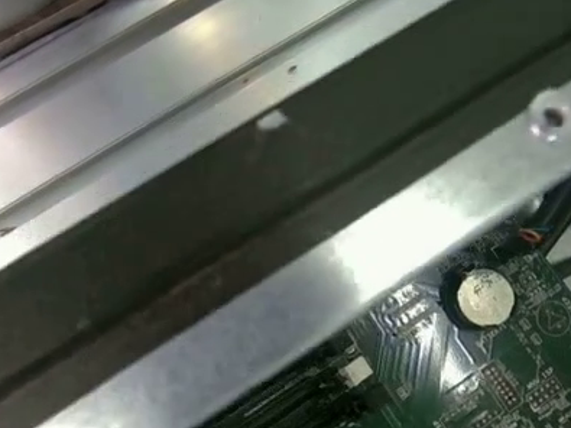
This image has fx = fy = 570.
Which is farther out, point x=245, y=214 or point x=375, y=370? Point x=375, y=370
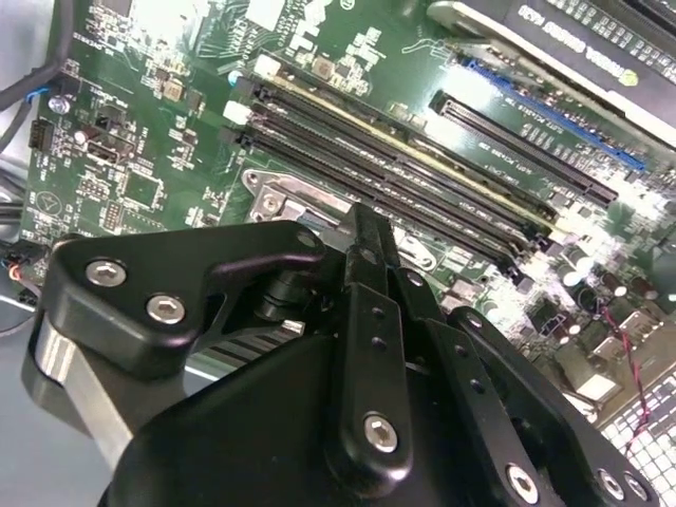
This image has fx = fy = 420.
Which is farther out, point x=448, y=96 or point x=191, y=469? Point x=448, y=96
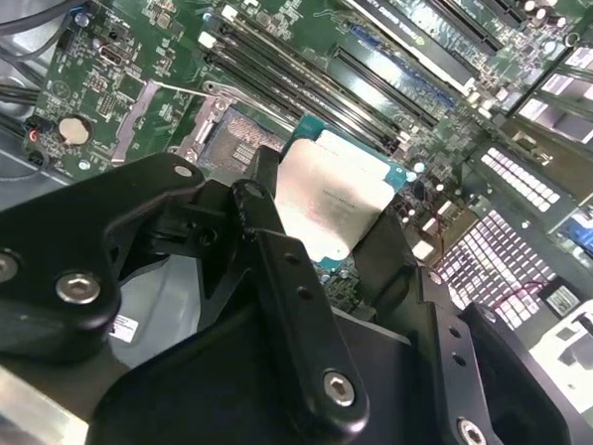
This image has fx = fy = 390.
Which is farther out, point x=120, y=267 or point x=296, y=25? Point x=296, y=25
